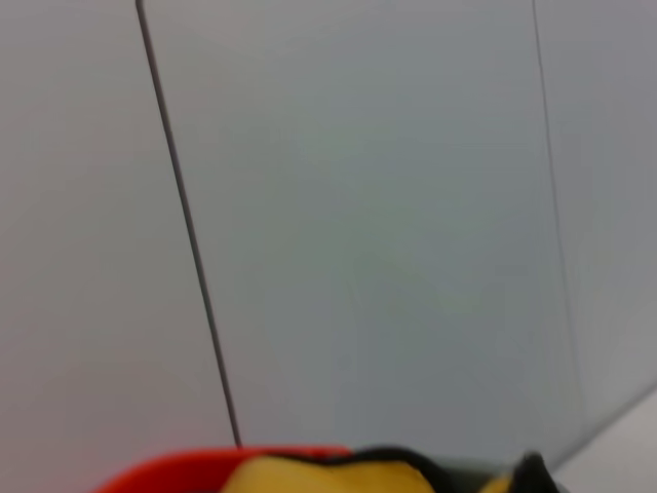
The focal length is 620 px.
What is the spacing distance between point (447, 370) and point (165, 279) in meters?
0.261

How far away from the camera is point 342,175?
1.391 feet

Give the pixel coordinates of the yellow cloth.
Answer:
[330,479]

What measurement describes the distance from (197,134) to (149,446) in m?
0.177

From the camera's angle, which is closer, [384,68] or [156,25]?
[156,25]

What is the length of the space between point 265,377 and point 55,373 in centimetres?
12.8

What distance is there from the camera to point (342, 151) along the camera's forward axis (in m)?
0.422

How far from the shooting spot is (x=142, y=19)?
0.333m

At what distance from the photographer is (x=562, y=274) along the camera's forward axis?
600 mm

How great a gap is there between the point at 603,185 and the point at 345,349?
0.351 metres

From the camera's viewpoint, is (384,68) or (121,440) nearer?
(121,440)

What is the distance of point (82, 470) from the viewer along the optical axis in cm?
33.0

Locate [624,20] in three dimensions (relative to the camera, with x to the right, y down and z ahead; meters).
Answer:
(0.302, -0.229, 0.629)

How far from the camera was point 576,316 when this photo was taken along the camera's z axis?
623 mm

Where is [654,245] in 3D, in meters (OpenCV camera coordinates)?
(0.365, -0.004, 0.693)

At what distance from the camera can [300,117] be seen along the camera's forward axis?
399mm

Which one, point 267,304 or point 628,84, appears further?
point 628,84

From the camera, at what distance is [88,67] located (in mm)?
318

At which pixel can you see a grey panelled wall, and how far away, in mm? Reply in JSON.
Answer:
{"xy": [359, 204], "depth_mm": 436}
